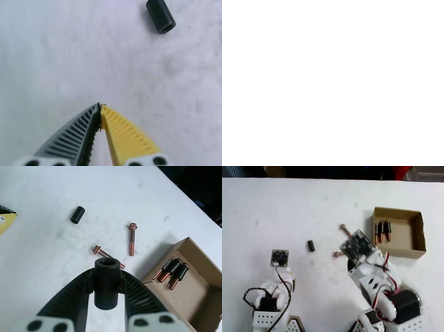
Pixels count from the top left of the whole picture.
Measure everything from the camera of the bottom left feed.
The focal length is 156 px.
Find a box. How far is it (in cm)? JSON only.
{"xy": [194, 270], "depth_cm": 37.0}
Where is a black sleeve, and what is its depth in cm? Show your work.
Location: (107, 282)
Opposite edges: (107, 257), (110, 309)
Size in the image = √((110 - 107)² + (309 - 257)²) = 52 px
Real size ≈ 4.1 cm
Depth = focal length · real size / size in the image = 156 · 4.1 / 52 = 12.3 cm
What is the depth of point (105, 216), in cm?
35.0
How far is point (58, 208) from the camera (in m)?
0.324
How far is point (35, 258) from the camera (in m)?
0.280
